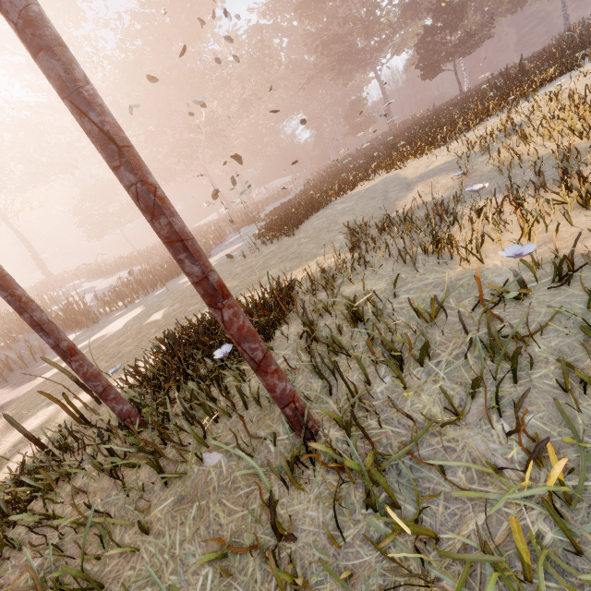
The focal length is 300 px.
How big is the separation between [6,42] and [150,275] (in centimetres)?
4581

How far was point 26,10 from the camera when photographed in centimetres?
121

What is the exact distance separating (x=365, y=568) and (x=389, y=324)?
190 cm

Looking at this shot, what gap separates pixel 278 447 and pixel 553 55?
21.3m

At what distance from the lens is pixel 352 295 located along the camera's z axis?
383cm

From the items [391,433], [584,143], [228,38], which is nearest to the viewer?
[391,433]

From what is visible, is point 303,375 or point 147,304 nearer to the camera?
point 303,375

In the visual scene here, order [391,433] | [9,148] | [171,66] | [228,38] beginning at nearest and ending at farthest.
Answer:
[391,433], [228,38], [9,148], [171,66]

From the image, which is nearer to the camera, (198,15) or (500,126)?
(500,126)

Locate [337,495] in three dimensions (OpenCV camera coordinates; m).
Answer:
(0.24, 1.12, 1.66)

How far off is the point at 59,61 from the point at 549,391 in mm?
2872

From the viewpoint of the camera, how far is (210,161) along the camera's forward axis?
4856 cm

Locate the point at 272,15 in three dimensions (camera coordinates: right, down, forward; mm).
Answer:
(-4192, -51927, 54750)

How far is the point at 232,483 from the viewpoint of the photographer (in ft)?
6.63

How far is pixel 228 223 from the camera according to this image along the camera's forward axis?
118 ft

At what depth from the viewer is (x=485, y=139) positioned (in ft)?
26.6

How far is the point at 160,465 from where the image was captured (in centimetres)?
230

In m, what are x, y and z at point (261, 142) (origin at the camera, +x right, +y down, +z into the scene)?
(-8.66, -39.27, 75.94)

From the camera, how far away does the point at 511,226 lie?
3850mm

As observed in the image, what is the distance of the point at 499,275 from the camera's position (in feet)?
9.61

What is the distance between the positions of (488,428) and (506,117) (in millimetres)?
10287

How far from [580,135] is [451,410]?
6704 millimetres
